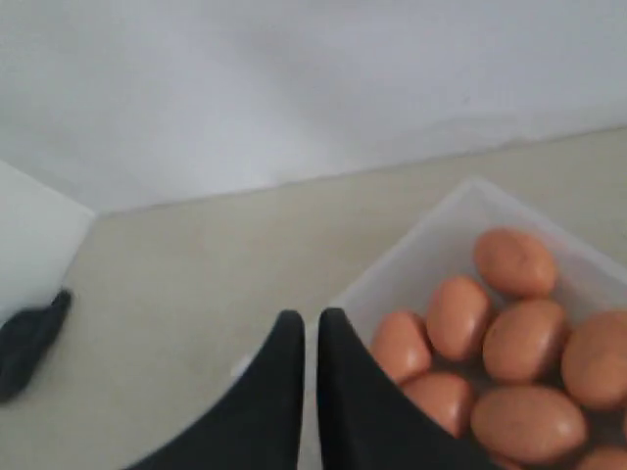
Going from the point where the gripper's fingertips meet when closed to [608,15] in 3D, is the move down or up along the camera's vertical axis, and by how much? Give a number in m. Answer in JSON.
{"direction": "up", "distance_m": 0.146}

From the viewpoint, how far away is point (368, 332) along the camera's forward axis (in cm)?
40.3

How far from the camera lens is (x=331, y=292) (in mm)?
454

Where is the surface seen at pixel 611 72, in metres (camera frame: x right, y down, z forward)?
(0.191, -0.091, 0.311)

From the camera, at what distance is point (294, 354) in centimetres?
9.3

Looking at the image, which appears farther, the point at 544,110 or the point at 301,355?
the point at 544,110

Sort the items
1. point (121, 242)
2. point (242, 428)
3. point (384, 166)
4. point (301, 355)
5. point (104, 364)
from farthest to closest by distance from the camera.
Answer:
point (121, 242)
point (104, 364)
point (384, 166)
point (301, 355)
point (242, 428)

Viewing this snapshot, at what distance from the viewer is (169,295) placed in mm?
639

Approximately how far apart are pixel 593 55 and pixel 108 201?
0.745 m

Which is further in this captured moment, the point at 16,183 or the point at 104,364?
the point at 16,183

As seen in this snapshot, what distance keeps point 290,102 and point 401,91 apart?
10.3cm

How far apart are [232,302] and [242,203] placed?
15.1cm

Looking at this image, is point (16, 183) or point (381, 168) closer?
point (381, 168)

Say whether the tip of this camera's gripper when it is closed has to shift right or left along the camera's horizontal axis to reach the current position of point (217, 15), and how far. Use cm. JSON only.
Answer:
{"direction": "left", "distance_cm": 7.0}

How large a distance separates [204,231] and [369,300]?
0.327 meters

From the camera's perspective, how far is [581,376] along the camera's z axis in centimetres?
25.0

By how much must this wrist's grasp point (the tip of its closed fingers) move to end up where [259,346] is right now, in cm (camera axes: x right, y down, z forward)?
(-5.2, 9.8, 35.8)

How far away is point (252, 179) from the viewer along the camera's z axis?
0.598 metres

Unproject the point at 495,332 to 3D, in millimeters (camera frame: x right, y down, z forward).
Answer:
(108, 70, 288)

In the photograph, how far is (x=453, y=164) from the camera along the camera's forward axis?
0.437 meters

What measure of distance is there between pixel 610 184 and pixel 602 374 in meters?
0.148

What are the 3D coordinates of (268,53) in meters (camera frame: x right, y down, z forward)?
(-0.034, -0.128, 0.383)

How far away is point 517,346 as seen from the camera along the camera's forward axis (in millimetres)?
276

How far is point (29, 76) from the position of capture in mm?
526

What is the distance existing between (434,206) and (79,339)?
58.9 cm

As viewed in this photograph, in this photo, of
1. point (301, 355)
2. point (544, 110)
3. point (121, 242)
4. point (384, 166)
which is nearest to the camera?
point (301, 355)

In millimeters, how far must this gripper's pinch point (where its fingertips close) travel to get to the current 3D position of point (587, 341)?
199
